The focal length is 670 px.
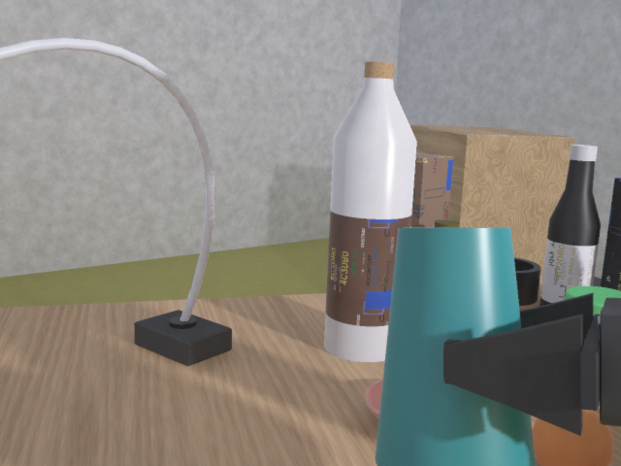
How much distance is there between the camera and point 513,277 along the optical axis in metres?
0.29

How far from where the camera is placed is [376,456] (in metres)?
0.31

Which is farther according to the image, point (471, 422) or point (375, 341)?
point (375, 341)

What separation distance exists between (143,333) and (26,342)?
12.8 centimetres

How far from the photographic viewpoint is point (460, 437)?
0.27m

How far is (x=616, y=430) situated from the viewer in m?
0.58

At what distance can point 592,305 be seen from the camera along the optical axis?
12.46 inches

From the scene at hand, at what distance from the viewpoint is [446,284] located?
0.28m

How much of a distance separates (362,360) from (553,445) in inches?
10.29

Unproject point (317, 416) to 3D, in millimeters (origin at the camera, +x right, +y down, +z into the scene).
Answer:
(7, 161, 595)

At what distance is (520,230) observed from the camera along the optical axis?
2.24m

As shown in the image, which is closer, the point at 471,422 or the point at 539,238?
the point at 471,422

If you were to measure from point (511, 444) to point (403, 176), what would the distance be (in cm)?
43.2

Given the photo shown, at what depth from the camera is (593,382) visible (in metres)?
0.23

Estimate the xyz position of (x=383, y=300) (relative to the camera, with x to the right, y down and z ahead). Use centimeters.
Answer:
(7.7, 7.1, 70.4)

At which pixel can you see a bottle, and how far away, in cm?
[572,230], 78.3 cm

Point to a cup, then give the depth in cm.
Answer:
[429, 315], 28.3 cm

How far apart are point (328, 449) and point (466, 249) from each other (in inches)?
12.28
